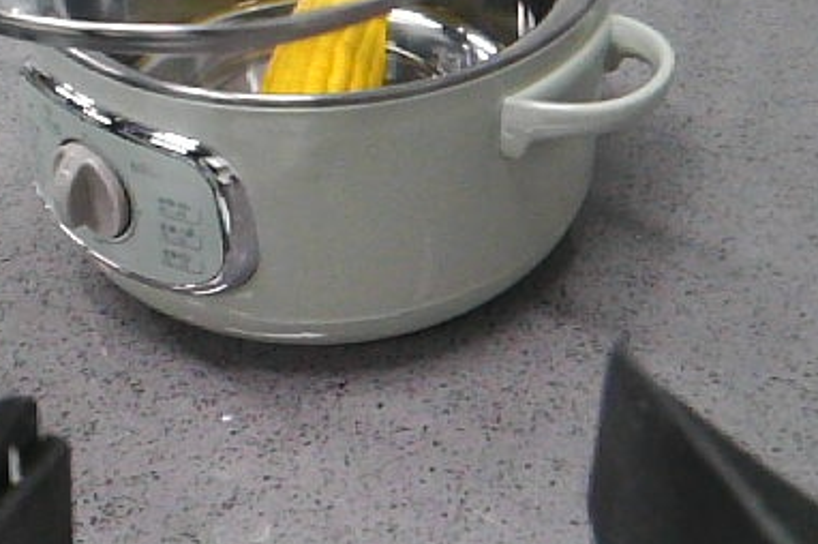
Question: Suppose I rotate this shot 90° clockwise to make it portrait. Will the silver knob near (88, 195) sit higher or lower in the frame than the corn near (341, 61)?
Answer: higher

Question: If a robot asked for the item further right, in the camera's view, chose wrongly, which did it take, the silver knob or the corn?
Answer: the silver knob

Question: If you scatter-plot the objects' pixel coordinates on matplotlib's default y-up axes without inverting them, which of the silver knob or the corn is plotted lower?
Answer: the corn

